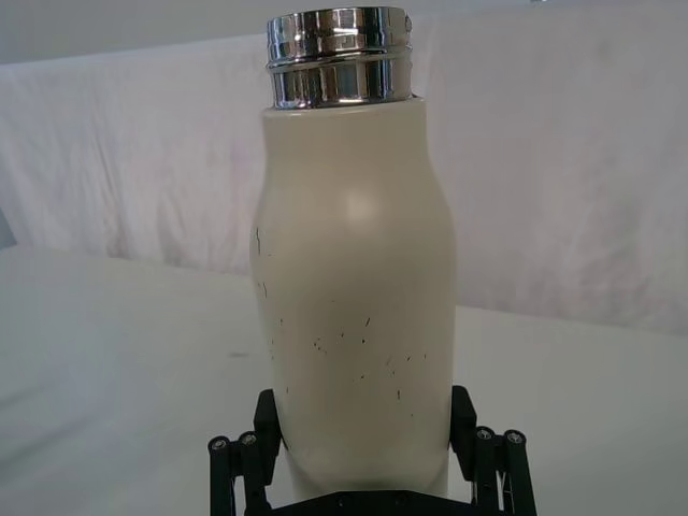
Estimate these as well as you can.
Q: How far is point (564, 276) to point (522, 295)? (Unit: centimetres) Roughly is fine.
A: 5
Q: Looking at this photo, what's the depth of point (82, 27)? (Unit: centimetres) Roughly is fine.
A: 71
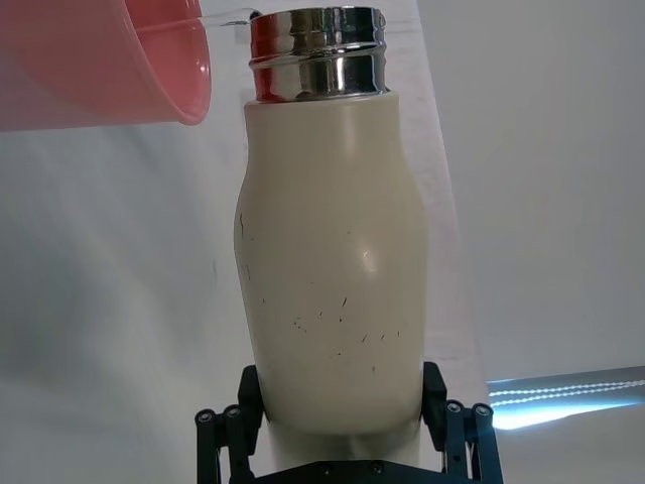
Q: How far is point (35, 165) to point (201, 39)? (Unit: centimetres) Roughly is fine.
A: 9
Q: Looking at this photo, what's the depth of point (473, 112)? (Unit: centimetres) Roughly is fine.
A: 71
